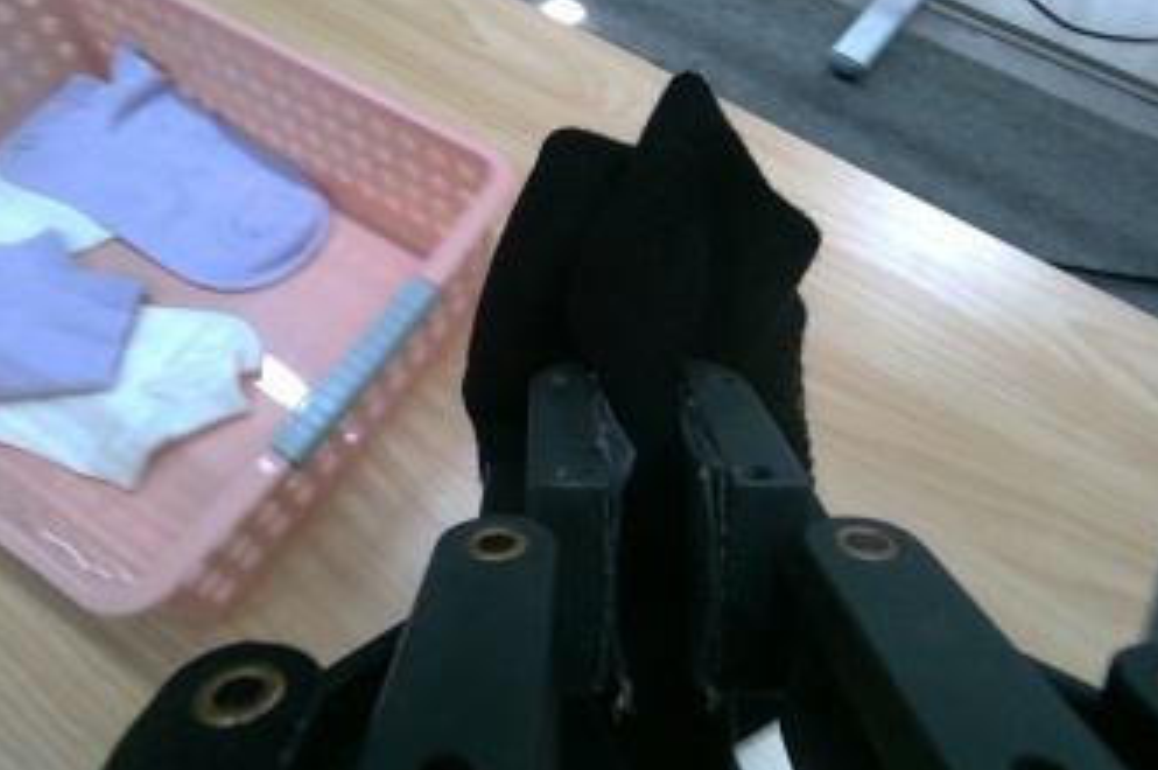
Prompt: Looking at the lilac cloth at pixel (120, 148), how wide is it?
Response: 7.8cm

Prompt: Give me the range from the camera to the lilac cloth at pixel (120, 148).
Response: 39.0cm

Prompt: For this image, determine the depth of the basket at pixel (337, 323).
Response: 35.6cm

